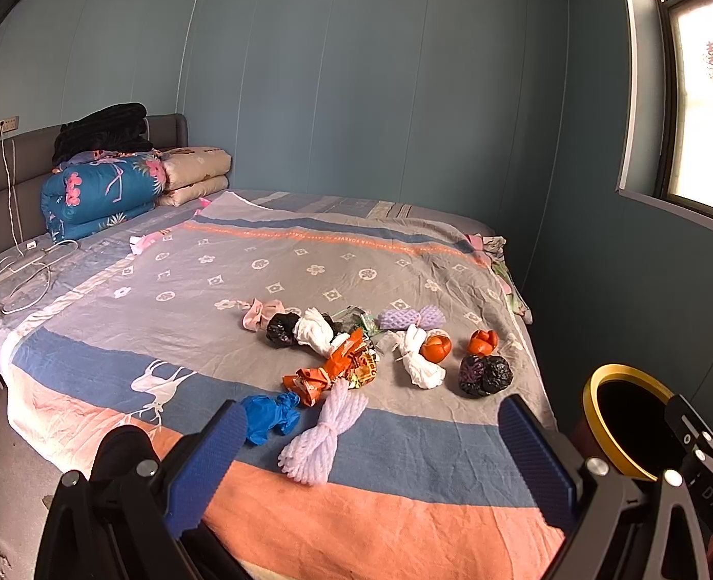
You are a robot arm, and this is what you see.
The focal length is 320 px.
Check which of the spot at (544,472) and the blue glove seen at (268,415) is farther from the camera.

blue glove seen at (268,415)

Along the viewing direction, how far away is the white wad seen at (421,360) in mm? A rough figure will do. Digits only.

476

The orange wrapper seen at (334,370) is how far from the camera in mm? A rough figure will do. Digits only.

418

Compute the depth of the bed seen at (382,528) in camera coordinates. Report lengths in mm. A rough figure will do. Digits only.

241

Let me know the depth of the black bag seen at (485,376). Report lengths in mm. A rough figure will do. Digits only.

421

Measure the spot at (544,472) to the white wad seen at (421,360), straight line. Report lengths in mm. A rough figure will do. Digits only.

414

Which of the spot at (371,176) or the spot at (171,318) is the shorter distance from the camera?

spot at (171,318)

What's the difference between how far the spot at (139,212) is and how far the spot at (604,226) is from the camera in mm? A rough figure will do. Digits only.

484

